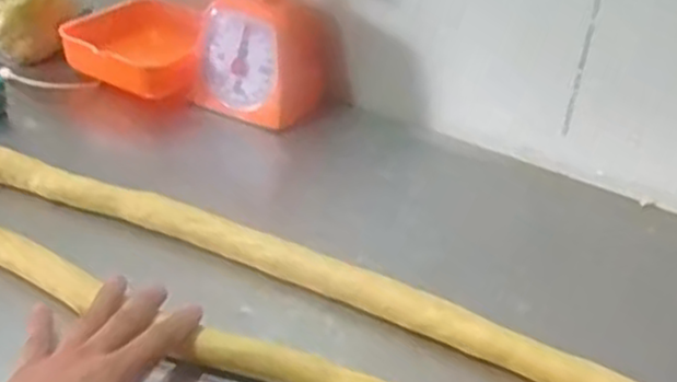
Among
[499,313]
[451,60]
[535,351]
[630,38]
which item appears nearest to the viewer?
[535,351]

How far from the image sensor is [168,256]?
0.729 meters

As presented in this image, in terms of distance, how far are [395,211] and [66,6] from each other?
0.459m

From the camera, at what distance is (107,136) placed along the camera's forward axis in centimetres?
90.8

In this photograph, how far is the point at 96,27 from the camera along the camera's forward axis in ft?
3.213

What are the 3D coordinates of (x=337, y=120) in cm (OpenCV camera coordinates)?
(-0.1, -7.5, 90.3)

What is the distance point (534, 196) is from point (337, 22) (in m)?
0.291

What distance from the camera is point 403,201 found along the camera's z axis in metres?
0.789

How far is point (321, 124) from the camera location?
911mm

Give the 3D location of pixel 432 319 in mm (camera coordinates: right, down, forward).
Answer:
(73, 99, 632)

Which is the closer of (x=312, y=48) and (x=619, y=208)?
(x=619, y=208)

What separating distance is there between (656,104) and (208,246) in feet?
1.438

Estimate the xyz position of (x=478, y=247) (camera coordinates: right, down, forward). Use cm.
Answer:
(12.8, 5.2, 75.0)

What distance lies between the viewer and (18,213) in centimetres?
77.3

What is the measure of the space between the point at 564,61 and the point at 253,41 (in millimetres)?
321

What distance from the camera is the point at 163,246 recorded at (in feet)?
2.421

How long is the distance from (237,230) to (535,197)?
29.8 centimetres

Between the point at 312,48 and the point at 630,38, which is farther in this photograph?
the point at 312,48

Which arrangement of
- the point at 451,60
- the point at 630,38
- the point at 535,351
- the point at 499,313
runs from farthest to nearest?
1. the point at 451,60
2. the point at 630,38
3. the point at 499,313
4. the point at 535,351

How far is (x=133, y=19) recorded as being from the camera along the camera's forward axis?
100.7 centimetres

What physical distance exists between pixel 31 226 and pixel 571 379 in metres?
0.489

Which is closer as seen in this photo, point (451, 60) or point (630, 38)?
point (630, 38)

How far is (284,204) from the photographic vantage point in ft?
2.745
